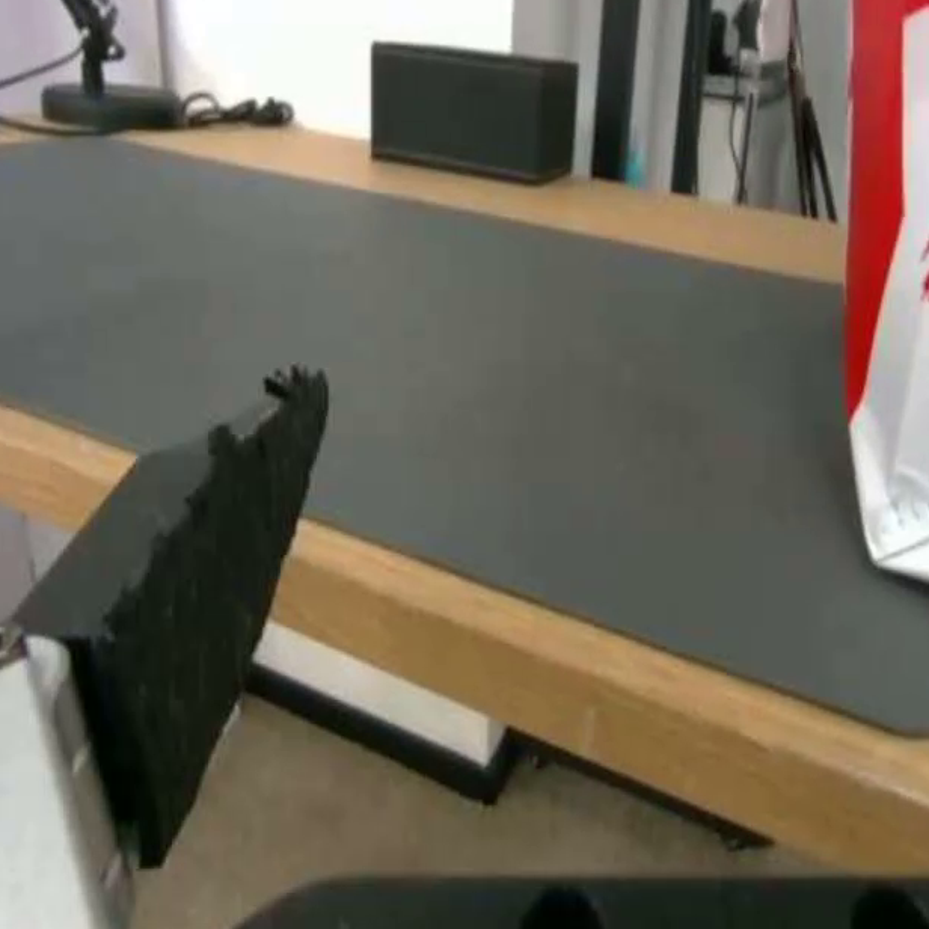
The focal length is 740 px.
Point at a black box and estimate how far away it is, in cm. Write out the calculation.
Location: (457, 109)
Edges: (372, 100), (574, 125)
Size in pixels = sqrt((574 - 372)**2 + (125 - 100)**2) = 204 px
Physical size ~ 22.4 cm
Depth = focal length * physical size / size in pixels = 740 * 22.4 / 204 = 81.3 cm
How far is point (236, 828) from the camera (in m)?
1.17
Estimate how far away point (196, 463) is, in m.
0.09
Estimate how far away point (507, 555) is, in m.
0.26
